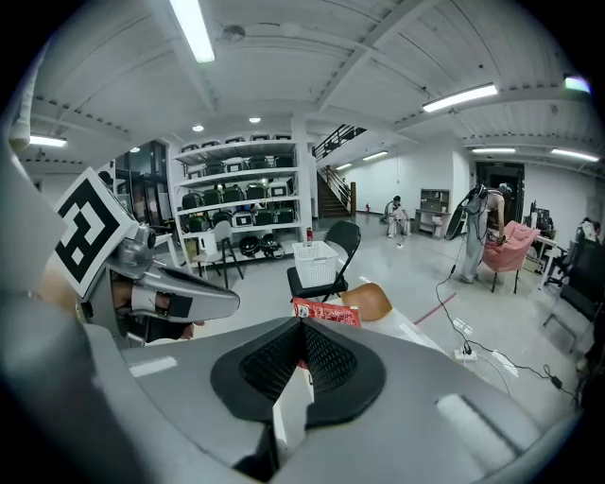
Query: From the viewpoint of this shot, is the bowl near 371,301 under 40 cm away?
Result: no
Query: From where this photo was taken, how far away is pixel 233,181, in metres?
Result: The camera is 2.157 m from pixel 233,181.
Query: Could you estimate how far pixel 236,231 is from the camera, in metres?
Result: Close to 1.997 m.
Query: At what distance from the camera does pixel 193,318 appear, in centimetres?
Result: Looks like 10.0 cm.
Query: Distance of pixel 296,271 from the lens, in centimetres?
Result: Maybe 111.9 cm.
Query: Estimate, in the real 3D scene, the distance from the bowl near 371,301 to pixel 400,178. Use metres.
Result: Close to 5.027 m.
